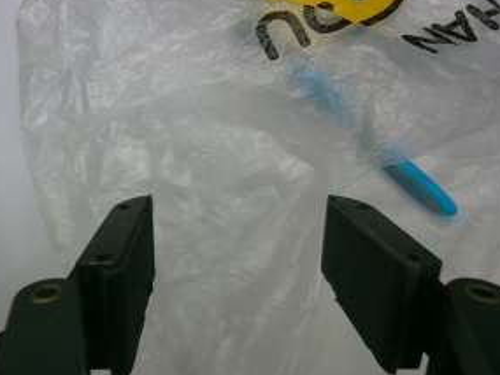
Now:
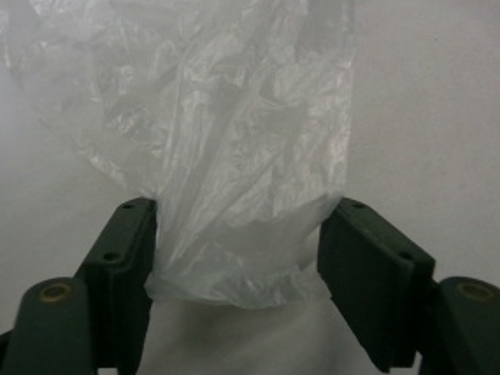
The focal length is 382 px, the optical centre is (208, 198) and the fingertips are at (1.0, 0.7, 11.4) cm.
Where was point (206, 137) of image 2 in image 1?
[258, 370]
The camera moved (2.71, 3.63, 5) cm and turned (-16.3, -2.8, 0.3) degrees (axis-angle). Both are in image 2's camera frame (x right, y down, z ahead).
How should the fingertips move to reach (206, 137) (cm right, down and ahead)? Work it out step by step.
In image 1: (258, 370)
Lens distortion: small
Corrected for the turn = (258, 370) rotated by (16.3, 2.8, -0.3) degrees = (273, 252)
Disparity in y = 252 - 137 = 115 px
Pixels from centre = 252 - 198 = 54 px
Depth = (focal length * move down - pixels from centre * move ahead) / disparity = (382 * 3.63 - 54 * 5) / 115 = (1386.66 - 270) / 115 = 1116.66 / 115 = 9.7 cm
Right of the camera = (x - centre x) * depth / focal length = (206 - 208) * 9.7 / 382 = -0.1 cm
Down from the camera = (y - centre y) * depth / focal length = (137 - 198) * 9.7 / 382 = -1.5 cm
Offset = (right, down, depth) - fingertips = (-0.1, -1.5, 9.7) - (1.0, 0.7, 11.4) = (-1.1, -2.2, -1.7) cm
If I closed now, would that point be between the fingertips? no
